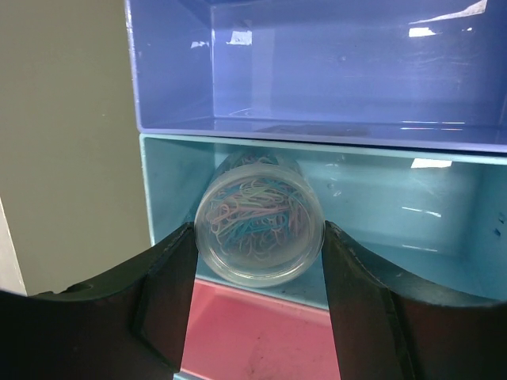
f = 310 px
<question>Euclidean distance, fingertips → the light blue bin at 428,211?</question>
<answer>10.0 cm.</answer>
